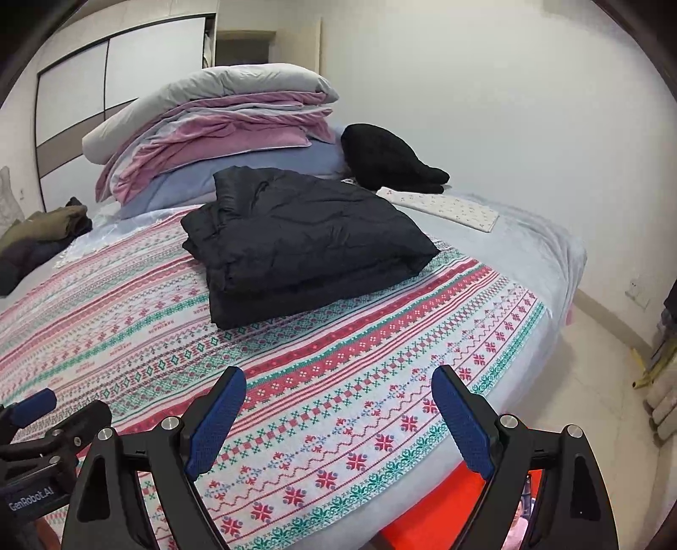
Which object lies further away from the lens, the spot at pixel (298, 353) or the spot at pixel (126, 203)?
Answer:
The spot at pixel (126, 203) sits farther back.
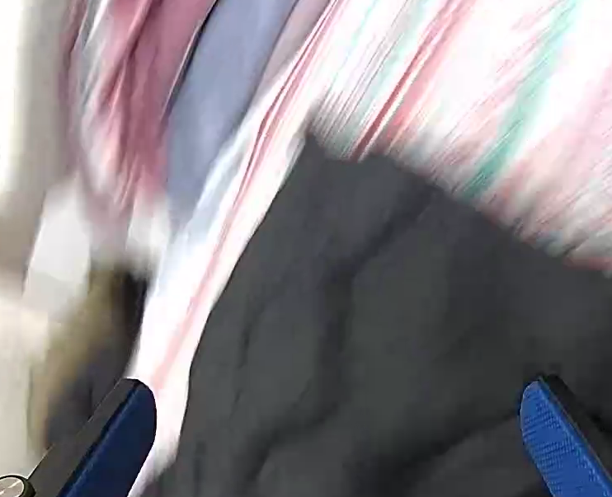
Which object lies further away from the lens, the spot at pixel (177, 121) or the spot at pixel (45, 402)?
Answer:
The spot at pixel (45, 402) sits farther back.
